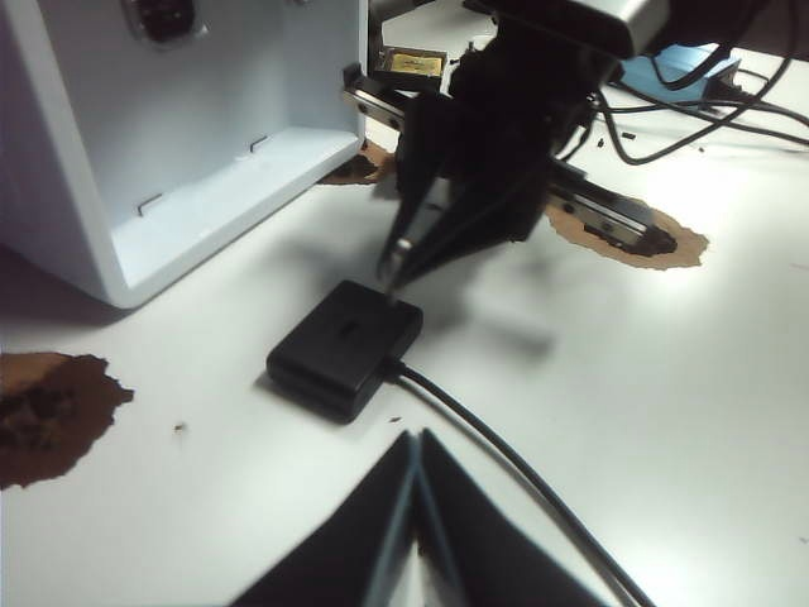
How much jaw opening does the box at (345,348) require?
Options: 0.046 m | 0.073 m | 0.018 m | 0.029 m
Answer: 0.073 m
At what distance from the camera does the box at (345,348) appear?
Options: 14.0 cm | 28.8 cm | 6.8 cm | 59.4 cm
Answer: 28.8 cm
